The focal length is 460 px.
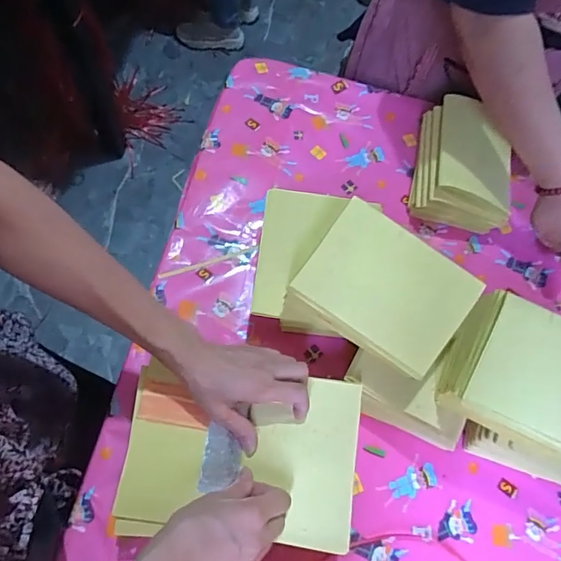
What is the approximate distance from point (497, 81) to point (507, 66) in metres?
0.023

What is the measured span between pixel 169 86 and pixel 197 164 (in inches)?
44.84

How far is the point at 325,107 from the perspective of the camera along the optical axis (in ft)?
2.345

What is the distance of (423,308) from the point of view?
0.463 m

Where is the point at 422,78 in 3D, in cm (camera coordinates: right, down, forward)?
(22.0, -31.4, 72.0)

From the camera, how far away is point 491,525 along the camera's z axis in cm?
54.6

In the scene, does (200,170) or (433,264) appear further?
(200,170)

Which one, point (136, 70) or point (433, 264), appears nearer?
point (433, 264)

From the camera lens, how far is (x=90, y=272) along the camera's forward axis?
1.305 ft

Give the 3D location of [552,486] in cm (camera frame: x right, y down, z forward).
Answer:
(33.0, 25.0, 56.3)

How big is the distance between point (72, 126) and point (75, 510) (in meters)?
1.266

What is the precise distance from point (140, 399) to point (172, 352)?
0.261ft

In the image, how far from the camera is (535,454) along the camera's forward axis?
0.509 meters

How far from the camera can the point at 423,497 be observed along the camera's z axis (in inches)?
21.48

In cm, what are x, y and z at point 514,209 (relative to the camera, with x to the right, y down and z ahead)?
(34.3, -10.4, 68.1)

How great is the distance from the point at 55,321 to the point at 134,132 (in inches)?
26.19

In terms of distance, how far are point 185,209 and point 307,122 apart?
231 millimetres

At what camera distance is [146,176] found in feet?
4.977

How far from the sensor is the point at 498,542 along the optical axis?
1.771 feet

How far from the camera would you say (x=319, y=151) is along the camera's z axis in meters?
0.688

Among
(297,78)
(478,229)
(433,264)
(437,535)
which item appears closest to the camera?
(433,264)

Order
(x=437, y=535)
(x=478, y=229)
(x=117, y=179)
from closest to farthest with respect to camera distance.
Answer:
1. (x=437, y=535)
2. (x=478, y=229)
3. (x=117, y=179)
